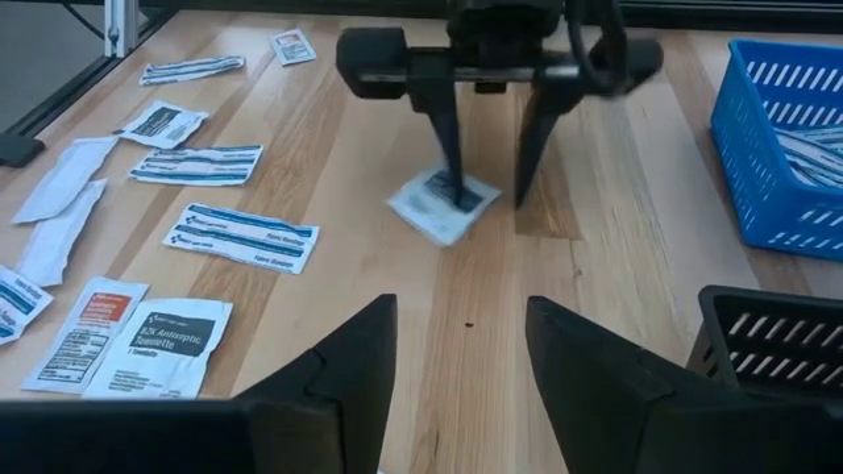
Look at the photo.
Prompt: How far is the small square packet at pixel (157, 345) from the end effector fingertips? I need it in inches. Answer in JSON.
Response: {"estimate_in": 7.1}

